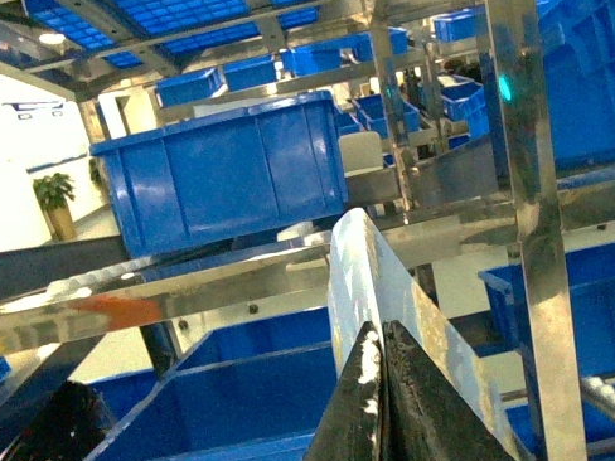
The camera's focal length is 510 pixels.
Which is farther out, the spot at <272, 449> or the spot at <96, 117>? spot at <96, 117>
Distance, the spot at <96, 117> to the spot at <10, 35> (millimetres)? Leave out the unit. 263
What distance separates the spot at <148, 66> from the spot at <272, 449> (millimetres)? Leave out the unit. 821
